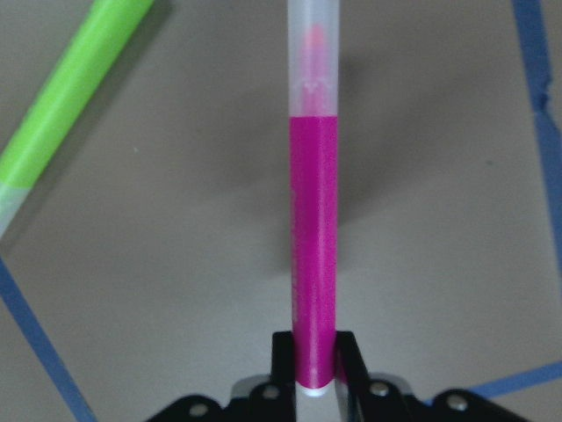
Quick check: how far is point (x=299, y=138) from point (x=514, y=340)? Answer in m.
Roughly 0.144 metres.
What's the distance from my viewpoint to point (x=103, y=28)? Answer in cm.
Point (x=103, y=28) sits about 14.0 centimetres away.
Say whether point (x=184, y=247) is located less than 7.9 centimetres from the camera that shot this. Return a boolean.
False
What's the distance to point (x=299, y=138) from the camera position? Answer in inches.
The camera is 4.9 inches from point (x=299, y=138).
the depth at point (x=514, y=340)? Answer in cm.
18.7 centimetres or so.
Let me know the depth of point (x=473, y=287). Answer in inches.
About 7.1 inches from the camera.
